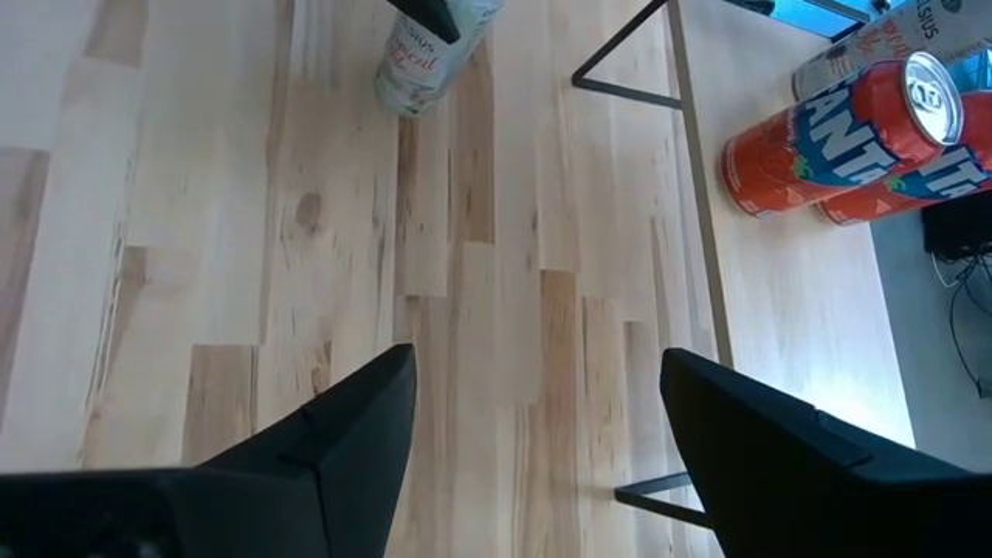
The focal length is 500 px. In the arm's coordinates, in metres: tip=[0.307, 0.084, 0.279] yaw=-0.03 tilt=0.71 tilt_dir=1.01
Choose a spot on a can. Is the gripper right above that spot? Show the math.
Can: at (876, 126)
Spot straight below the gripper: (360, 389)
Gap right in the image ≈ 0.226 m
Gap up in the image ≈ 0.135 m
Image right, in the arm's axes = (cos(yaw), sin(yaw)) = (cos(-0.03), sin(-0.03)) = (1.000, -0.030)
Image up, in the arm's axes = (-sin(yaw), cos(yaw)) = (0.030, 1.000)
Move = gap right × image right + gap up × image up = 0.226 × (1.000, -0.030) + 0.135 × (0.030, 1.000) = (0.230, 0.128) m
Target = tip + move = (0.307, 0.084) + (0.230, 0.128) = (0.537, 0.212) m
Distance to move = √(0.230² + 0.128²) = 0.263 m
Lined up (within 0.02 m)? 0.263 ≥ 0.02, so no
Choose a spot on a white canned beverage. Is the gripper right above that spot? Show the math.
White canned beverage: at (941, 28)
Spot straight below the gripper: (360, 389)
Gap right in the image ≈ 0.329 m
Gap up in the image ≈ 0.234 m
Image right, in the arm's axes = (cos(yaw), sin(yaw)) = (cos(-0.03), sin(-0.03)) = (1.000, -0.030)
Image up, in the arm's axes = (-sin(yaw), cos(yaw)) = (0.030, 1.000)
Move = gap right × image right + gap up × image up = 0.329 × (1.000, -0.030) + 0.234 × (0.030, 1.000) = (0.336, 0.224) m
Target = tip + move = (0.307, 0.084) + (0.336, 0.224) = (0.643, 0.308) m
Distance to move = √(0.336² + 0.224²) = 0.404 m
Lined up (within 0.02 m)? 0.404 ≥ 0.02, so no
